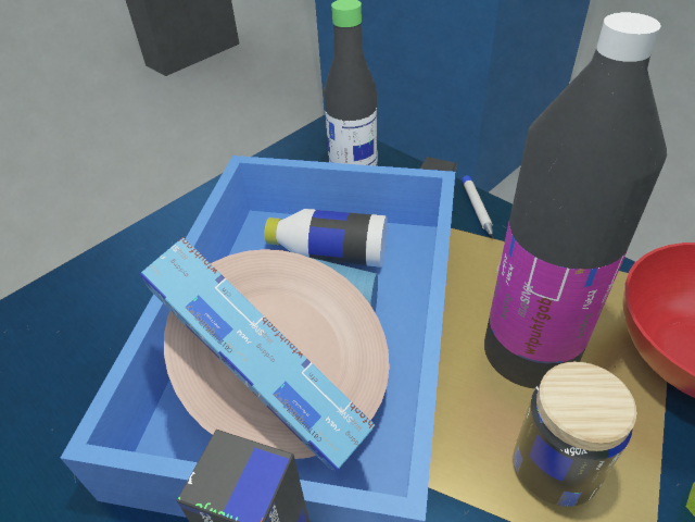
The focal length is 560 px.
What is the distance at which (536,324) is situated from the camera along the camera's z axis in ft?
1.479

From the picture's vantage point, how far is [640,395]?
0.500 meters

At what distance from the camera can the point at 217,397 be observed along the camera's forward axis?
1.381ft

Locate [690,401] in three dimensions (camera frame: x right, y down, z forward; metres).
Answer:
(0.301, 0.124, 0.494)

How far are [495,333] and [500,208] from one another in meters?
0.237

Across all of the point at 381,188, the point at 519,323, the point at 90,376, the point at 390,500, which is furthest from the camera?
the point at 381,188

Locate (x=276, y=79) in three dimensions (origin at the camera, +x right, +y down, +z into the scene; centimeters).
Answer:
(-31.6, -80.4, 250.0)

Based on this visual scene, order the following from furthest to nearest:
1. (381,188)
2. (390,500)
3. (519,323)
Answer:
(381,188)
(519,323)
(390,500)

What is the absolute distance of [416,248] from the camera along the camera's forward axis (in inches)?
25.31

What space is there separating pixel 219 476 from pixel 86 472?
0.644ft

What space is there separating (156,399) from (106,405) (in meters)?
0.081

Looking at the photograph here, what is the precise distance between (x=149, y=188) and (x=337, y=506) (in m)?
1.788

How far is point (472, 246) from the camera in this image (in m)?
0.644

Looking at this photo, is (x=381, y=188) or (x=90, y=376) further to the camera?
(x=381, y=188)

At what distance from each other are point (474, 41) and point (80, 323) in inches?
48.97

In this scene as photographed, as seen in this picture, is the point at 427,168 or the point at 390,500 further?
the point at 427,168

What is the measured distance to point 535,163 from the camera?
0.372 m

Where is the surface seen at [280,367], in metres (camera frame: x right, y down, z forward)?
(-0.046, 0.074, 0.391)

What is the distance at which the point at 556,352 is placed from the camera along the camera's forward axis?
1.541ft

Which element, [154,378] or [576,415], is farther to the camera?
[154,378]

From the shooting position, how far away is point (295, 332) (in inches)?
19.00

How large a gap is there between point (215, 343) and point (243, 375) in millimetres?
30

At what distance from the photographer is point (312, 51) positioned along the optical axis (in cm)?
268.8
